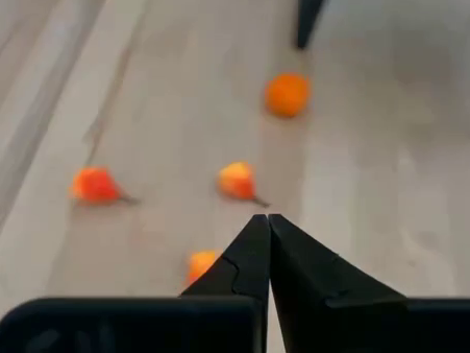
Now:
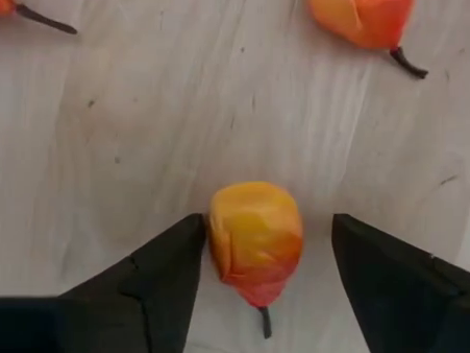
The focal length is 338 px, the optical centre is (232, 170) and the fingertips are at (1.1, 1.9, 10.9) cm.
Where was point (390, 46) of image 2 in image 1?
[251, 197]
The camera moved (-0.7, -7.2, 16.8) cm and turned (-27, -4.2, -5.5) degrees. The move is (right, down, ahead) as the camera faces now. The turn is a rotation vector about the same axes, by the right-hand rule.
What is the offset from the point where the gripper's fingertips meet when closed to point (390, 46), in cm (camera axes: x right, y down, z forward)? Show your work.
In image 1: (251, 197)
Lens distortion: small
Corrected for the turn = (251, 197) rotated by (27, 4.2, 5.5) degrees = (284, 33)
Shift in x = 284 − 390 = -106 px
Pixels from centre = 284 − 232 = 52 px
Depth = (focal length × move right − pixels from centre × move ahead) / shift = (338 × (-0.7) − 52 × 16.8) / (-106) = (-236.6 − 873.6) / (-106) = -1110.2 / (-106) = 10.5 cm
Right of the camera = (x − centre x) × depth / focal length = (390 − 232) × 10.5 / 338 = 4.9 cm
Down from the camera = (y − centre y) × depth / focal length = (46 − 170) × 10.5 / 338 = -3.9 cm
Offset = (right, down, depth) − fingertips = (4.9, -3.9, 10.5) − (1.1, 1.9, 10.9) = (3.8, -5.8, -0.4) cm
Between the fingers? no
